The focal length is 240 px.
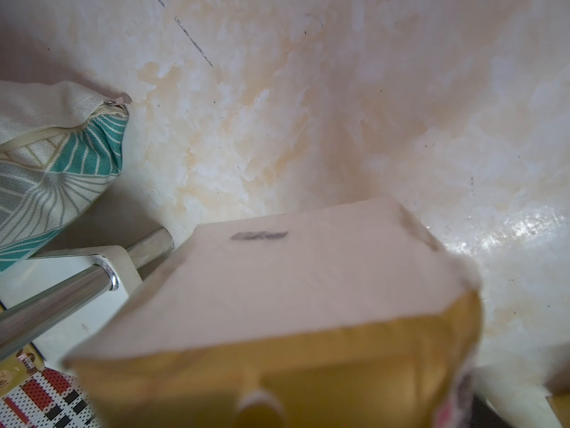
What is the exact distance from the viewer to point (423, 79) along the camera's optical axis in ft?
0.429

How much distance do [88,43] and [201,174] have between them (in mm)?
152

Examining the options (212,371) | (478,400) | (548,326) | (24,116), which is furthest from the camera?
(24,116)

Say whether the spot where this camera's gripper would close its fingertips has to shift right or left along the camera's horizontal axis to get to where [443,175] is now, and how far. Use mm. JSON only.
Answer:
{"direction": "right", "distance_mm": 91}

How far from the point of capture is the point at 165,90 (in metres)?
0.218

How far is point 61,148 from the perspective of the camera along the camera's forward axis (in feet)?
0.728

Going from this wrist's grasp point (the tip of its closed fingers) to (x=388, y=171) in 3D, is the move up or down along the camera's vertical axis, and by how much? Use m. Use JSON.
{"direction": "up", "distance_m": 0.076}

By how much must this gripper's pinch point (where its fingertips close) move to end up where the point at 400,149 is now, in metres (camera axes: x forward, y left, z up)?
(0.054, -0.065, 0.088)

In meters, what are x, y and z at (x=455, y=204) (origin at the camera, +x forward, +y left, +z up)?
(0.145, -0.111, 0.006)

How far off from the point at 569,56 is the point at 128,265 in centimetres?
33.5

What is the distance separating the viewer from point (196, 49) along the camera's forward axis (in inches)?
7.51

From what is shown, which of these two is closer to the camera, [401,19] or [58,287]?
[401,19]

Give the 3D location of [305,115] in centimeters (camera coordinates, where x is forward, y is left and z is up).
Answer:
(17.0, -1.6, 6.6)

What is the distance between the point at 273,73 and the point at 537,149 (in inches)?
6.55

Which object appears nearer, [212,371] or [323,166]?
[212,371]

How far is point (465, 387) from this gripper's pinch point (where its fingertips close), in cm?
18.4

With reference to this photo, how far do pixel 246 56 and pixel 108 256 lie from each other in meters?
0.200

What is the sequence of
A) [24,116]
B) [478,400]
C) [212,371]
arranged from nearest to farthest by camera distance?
1. [212,371]
2. [478,400]
3. [24,116]

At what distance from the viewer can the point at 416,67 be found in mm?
130

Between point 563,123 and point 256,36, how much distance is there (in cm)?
18.7

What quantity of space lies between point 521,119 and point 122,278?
317mm

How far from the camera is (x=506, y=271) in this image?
5.71 inches

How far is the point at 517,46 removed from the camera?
0.355 ft

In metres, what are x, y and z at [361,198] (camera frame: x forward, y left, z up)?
(0.172, -0.057, 0.011)

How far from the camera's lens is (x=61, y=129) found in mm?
224

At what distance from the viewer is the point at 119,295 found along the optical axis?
248 mm

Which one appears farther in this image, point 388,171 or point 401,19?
point 388,171
